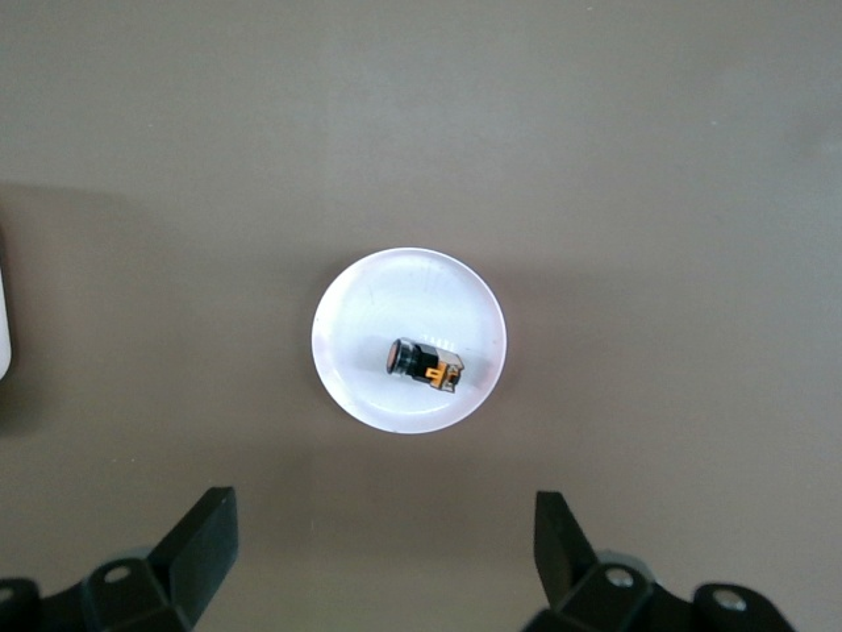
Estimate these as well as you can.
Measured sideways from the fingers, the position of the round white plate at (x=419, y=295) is 0.3 in right.
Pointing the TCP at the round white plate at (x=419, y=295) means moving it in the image up.
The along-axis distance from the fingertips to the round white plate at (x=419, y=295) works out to 13.2 in.
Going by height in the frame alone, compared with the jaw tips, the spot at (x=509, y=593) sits lower.
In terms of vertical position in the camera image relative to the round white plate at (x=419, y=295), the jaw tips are further down.
